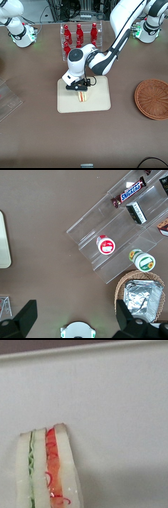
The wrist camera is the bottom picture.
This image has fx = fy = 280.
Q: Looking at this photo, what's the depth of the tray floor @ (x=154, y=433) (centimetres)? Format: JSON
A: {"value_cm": 27.4}
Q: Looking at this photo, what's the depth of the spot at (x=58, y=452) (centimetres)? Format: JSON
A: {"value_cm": 23.7}
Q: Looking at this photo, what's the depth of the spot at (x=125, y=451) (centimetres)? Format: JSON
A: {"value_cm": 27.3}
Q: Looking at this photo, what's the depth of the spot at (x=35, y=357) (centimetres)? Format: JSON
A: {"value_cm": 27.2}
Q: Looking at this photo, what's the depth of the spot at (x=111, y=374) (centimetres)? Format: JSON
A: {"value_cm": 27.3}
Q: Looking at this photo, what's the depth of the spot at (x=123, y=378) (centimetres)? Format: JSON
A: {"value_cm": 27.4}
